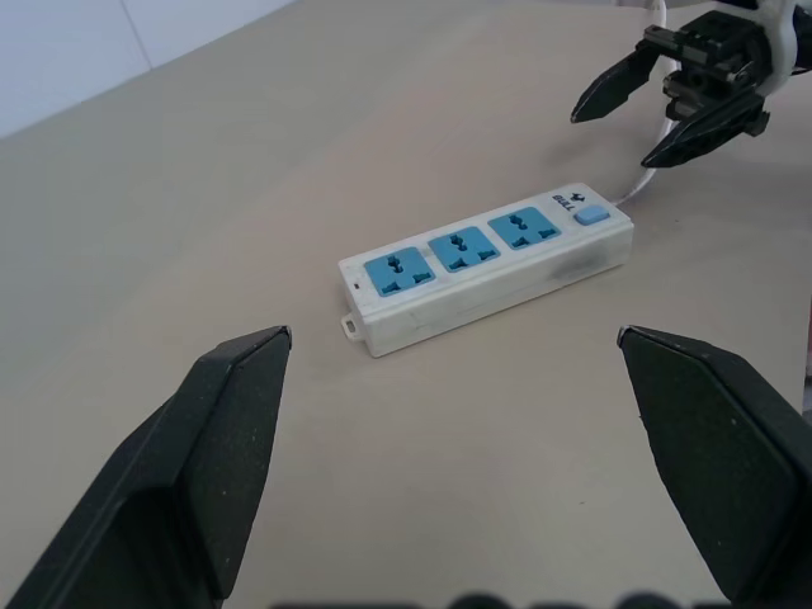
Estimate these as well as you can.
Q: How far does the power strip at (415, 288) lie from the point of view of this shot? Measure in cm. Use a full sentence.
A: The power strip at (415, 288) lies at roughly 27.3cm from the camera.
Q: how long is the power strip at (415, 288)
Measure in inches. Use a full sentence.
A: The actual length of the power strip at (415, 288) is close to 6.7in.
